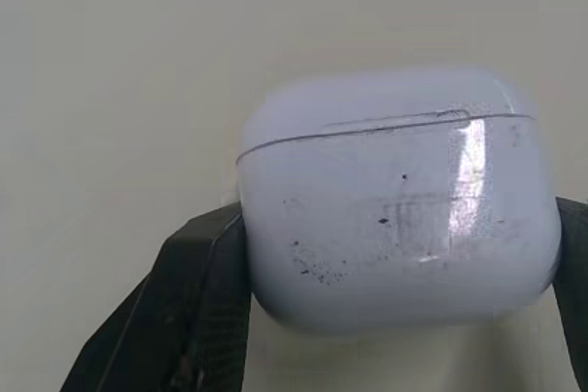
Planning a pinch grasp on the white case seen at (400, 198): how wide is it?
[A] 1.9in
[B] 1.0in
[A] 1.9in
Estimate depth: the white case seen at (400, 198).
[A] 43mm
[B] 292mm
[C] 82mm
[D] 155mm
[C] 82mm
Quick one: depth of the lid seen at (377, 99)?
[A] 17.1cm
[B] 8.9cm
[B] 8.9cm
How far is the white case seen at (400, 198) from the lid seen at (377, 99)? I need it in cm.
1.7cm.
